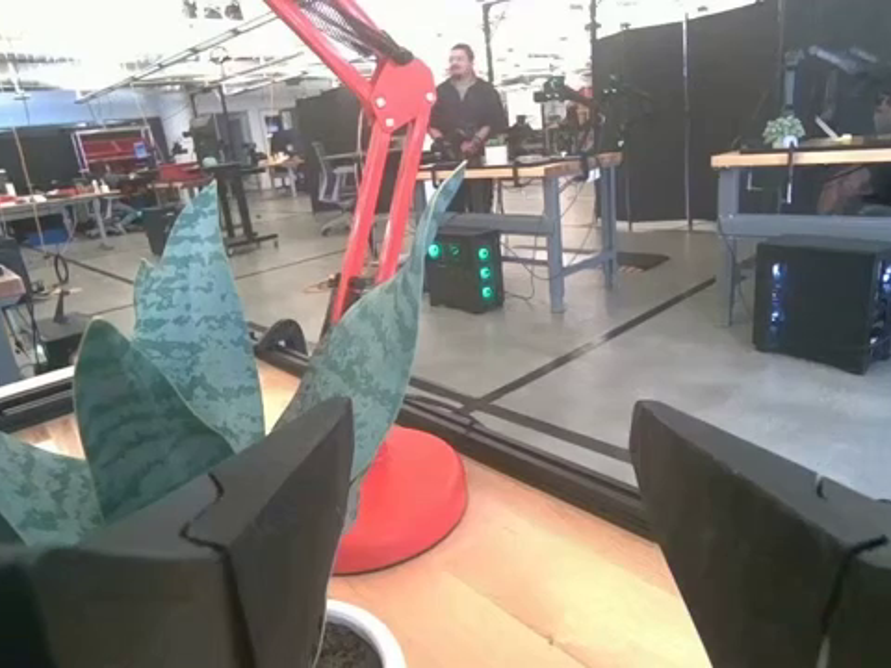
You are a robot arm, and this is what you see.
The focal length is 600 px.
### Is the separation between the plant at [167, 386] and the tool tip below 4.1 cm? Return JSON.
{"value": false}

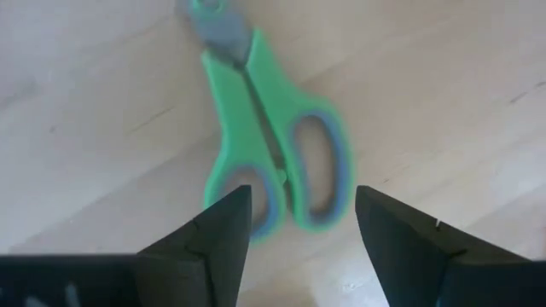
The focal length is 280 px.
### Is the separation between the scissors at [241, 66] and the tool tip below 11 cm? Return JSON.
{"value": true}

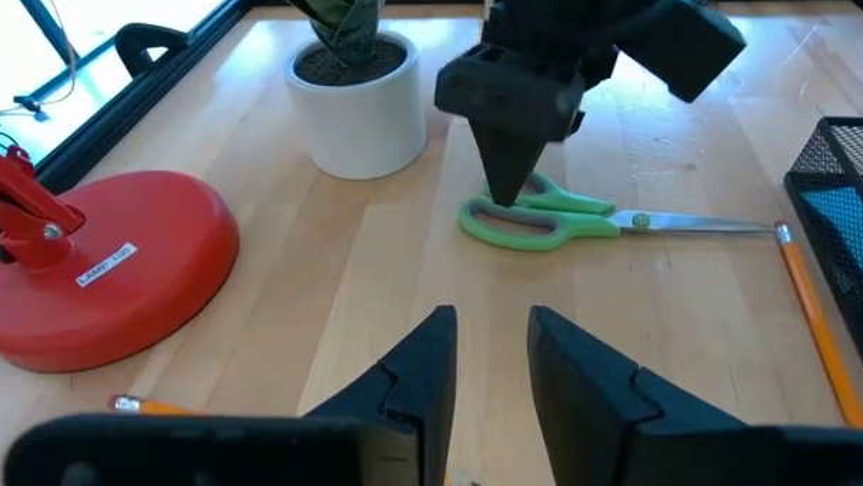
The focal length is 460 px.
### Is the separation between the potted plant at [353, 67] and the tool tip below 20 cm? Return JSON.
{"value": false}

